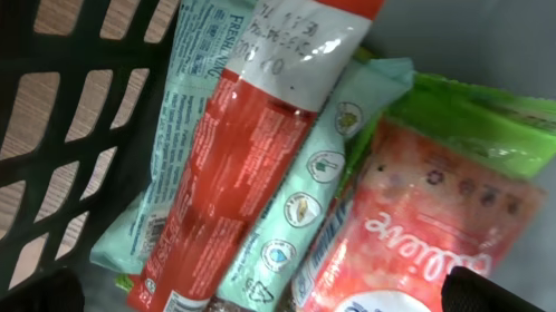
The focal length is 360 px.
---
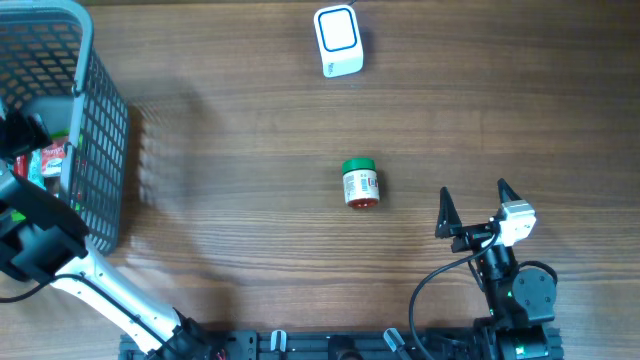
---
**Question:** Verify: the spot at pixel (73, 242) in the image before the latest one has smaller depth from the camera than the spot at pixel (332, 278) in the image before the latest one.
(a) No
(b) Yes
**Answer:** a

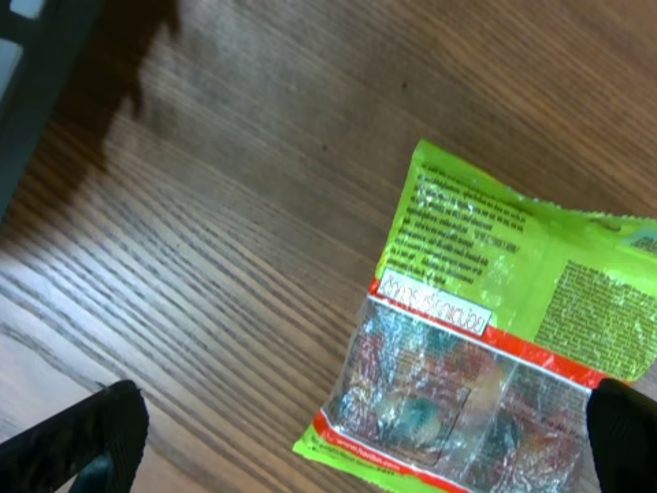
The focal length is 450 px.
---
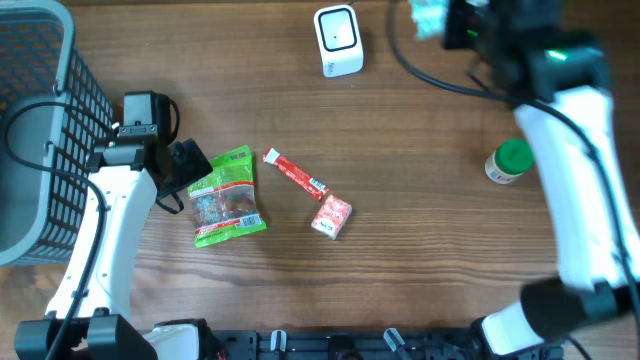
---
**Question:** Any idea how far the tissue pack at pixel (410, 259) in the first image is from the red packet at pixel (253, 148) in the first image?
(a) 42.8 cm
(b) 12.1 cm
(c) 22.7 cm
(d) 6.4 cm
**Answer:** d

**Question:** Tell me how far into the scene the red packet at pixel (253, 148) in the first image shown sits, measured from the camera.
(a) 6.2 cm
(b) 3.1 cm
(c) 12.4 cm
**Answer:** c

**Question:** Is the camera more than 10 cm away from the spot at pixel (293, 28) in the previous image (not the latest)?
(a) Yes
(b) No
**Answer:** a

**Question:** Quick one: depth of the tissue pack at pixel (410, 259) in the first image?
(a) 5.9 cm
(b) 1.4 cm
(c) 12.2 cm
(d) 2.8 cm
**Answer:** c

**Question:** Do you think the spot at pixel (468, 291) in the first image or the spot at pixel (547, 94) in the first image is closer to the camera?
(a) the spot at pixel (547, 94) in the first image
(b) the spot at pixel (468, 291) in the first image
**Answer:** b

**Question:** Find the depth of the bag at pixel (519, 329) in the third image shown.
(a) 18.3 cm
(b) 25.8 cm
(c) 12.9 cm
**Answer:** a

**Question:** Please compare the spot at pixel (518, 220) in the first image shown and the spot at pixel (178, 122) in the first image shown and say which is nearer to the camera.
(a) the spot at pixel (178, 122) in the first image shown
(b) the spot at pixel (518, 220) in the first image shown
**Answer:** b

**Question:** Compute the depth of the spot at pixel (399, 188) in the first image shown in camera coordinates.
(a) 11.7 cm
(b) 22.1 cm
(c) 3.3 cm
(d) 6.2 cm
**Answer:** a

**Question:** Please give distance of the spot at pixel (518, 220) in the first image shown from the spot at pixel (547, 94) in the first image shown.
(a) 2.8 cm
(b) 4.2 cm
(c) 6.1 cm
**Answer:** c

